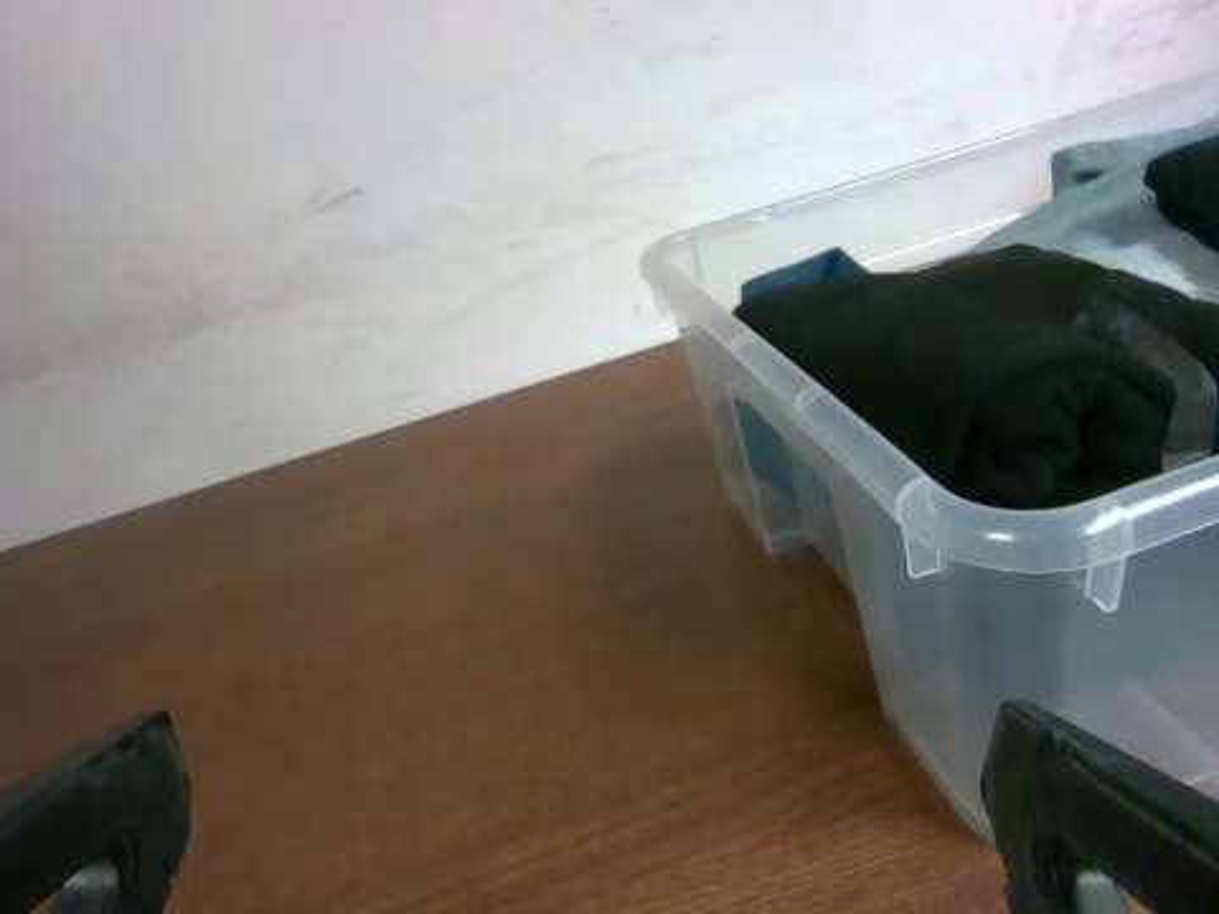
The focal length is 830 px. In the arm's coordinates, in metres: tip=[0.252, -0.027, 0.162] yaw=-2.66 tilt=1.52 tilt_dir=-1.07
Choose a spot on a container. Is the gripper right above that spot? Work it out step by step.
Container: pixel (1179, 608)
Spot straight below the gripper: below the image
Gap right in the image ~ 0.126 m
Gap up in the image ~ 0.089 m
Image right, in the arm's axes = (cos(yaw), sin(yaw)) = (cos(-2.66), sin(-2.66)) = (-0.886, -0.463)
Image up, in the arm's axes = (-sin(yaw), cos(yaw)) = (0.463, -0.886)
Move = gap right * image right + gap up * image up = 0.126 * (-0.886, -0.463) + 0.089 * (0.463, -0.886) = (-0.070, -0.137) m
Target = tip + move = (0.252, -0.027) + (-0.070, -0.137) = (0.182, -0.164) m
Distance to move = sqrt((-0.070)**2 + (-0.137)**2) = 0.154 m
Lined up (within 0.02 m)? 0.154 >= 0.02, so no
